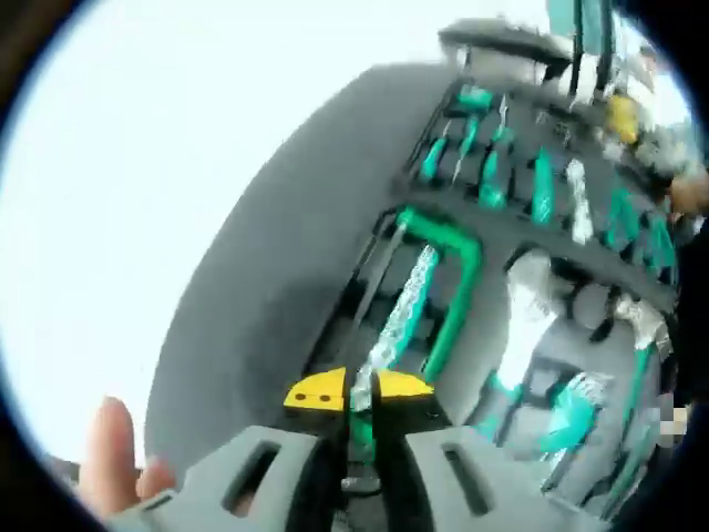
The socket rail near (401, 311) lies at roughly 160 mm from the camera.
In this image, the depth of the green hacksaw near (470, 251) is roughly 162 mm.
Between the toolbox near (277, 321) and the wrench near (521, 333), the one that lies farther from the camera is the toolbox.
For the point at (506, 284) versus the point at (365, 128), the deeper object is the point at (365, 128).
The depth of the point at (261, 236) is 265 mm.
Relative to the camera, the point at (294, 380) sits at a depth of 161 mm.
